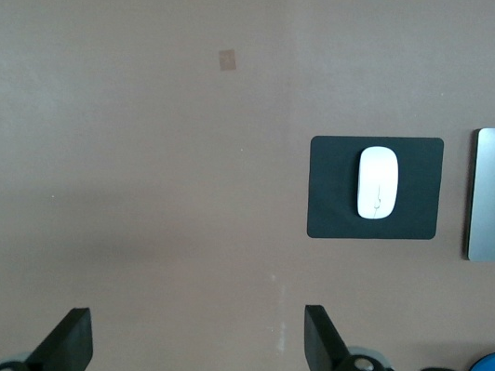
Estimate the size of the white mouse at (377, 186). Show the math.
Physical size ≈ 11.3 cm
Edges: (376, 219), (379, 146)
Size in pixels = √((379 - 376)² + (219 - 146)²) = 73 px
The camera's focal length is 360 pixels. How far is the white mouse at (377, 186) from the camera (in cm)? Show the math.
Distance from the camera = focal length · physical size / size in pixels = 360 · 11.3 / 73 = 55.7 cm
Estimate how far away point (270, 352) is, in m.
0.612
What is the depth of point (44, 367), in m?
0.113
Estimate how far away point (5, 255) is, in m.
0.590
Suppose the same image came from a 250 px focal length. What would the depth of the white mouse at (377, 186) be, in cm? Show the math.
Distance from the camera = focal length · physical size / size in pixels = 250 · 11.3 / 73 = 38.7 cm
